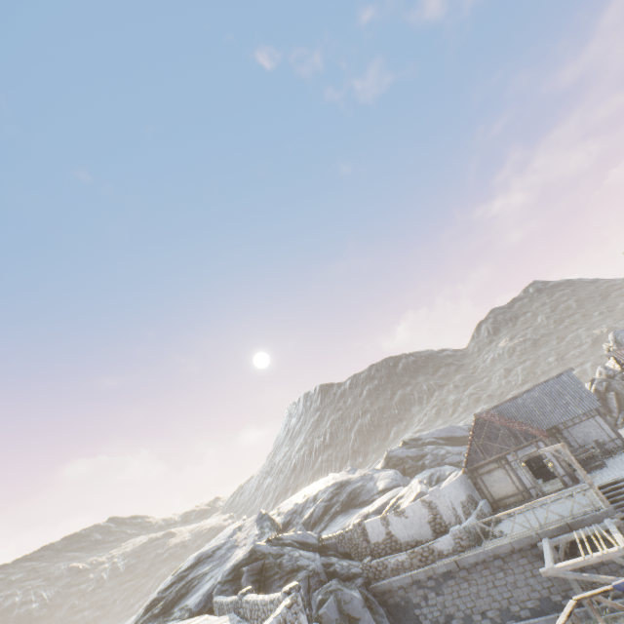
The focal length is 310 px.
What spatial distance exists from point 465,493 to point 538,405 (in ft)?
34.9

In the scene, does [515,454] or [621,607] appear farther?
[515,454]

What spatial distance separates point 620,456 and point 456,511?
1198cm

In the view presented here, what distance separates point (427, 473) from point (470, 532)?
55.1 feet

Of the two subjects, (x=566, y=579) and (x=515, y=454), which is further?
(x=515, y=454)

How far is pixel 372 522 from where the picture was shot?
21188mm

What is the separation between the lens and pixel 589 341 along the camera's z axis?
77.4 meters

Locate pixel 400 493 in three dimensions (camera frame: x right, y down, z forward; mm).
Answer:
(7636, 15736, 27000)

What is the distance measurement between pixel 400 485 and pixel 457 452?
410 inches

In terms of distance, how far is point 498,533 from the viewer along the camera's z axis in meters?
16.5

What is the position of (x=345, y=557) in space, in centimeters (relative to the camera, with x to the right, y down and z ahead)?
(237, 1728, 2198)

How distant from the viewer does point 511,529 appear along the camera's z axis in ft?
53.3

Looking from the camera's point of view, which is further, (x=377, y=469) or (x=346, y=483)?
(x=377, y=469)

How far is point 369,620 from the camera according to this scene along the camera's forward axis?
1725 centimetres

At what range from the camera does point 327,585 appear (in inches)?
730

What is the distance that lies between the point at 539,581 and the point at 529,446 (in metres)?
8.25

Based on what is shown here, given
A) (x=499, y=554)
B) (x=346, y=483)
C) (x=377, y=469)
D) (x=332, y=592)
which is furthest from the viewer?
(x=377, y=469)

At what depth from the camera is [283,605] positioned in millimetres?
11023

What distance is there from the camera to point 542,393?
26547mm

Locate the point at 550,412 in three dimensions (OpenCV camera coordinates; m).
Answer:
(19.14, 8.10, 25.05)

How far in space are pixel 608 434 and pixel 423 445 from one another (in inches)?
861

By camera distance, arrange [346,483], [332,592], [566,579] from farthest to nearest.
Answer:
[346,483]
[332,592]
[566,579]

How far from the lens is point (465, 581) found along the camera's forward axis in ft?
55.1
